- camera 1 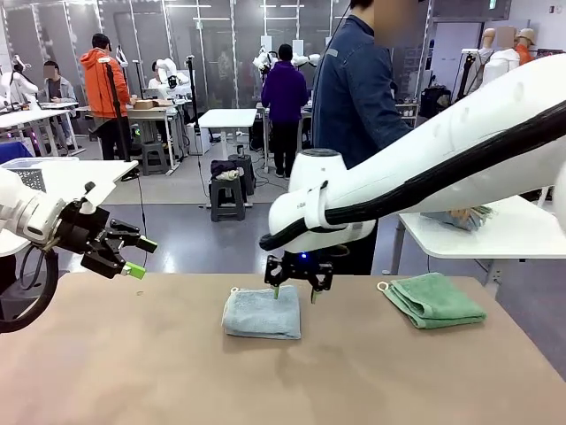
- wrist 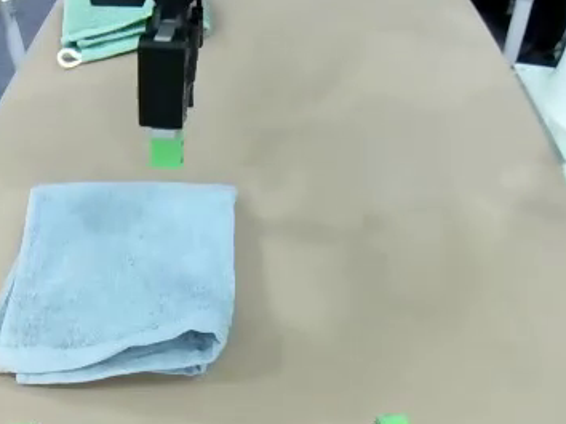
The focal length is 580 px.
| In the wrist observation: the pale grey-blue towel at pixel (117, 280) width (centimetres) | 18.5 |
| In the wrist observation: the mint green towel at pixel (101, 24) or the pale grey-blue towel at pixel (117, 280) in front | pale grey-blue towel |
